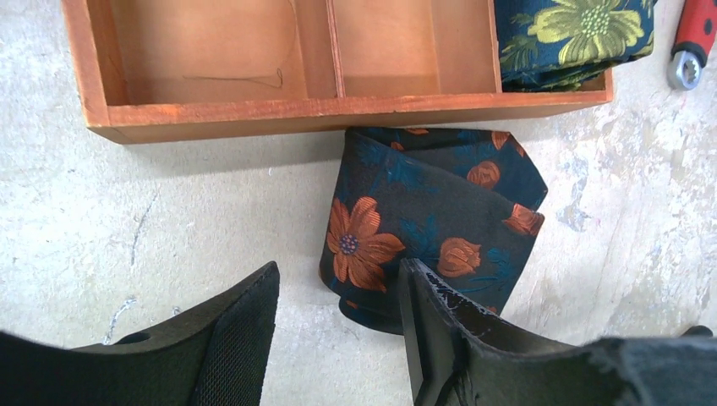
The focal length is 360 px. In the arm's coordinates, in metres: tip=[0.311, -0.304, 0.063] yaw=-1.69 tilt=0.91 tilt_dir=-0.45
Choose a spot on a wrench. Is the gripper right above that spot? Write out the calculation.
Wrench: at (697, 20)
Where the gripper would land: (334, 263)
Offset right in the picture: about 0.322 m
Offset up in the picture: about 0.186 m
Picture right, in the arm's axes = (cos(yaw), sin(yaw)) = (cos(-1.69), sin(-1.69)) = (-0.119, -0.993)
Picture up, in the arm's axes = (-sin(yaw), cos(yaw)) = (0.993, -0.119)
Move = offset right * picture right + offset up * picture up = 0.322 * (-0.119, -0.993) + 0.186 * (0.993, -0.119) = (0.146, -0.342) m
New position = tip + move = (0.311, -0.304) + (0.146, -0.342) = (0.457, -0.646) m
Distance to move = sqrt(0.146^2 + (-0.342)^2) = 0.372 m
Lined up (within 0.02 m)? 0.372 >= 0.02, so no
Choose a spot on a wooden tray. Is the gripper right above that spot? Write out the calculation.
Wooden tray: at (198, 69)
Where the gripper would land: (334, 263)
Offset right in the picture: about -0.058 m
Offset up in the picture: about 0.089 m
Picture right, in the arm's axes = (cos(yaw), sin(yaw)) = (cos(-1.69), sin(-1.69)) = (-0.119, -0.993)
Picture up, in the arm's axes = (-sin(yaw), cos(yaw)) = (0.993, -0.119)
Move = offset right * picture right + offset up * picture up = -0.058 * (-0.119, -0.993) + 0.089 * (0.993, -0.119) = (0.095, 0.047) m
New position = tip + move = (0.311, -0.304) + (0.095, 0.047) = (0.406, -0.257) m
Distance to move = sqrt(0.095^2 + 0.047^2) = 0.106 m
Lined up (within 0.02 m)? 0.106 >= 0.02, so no
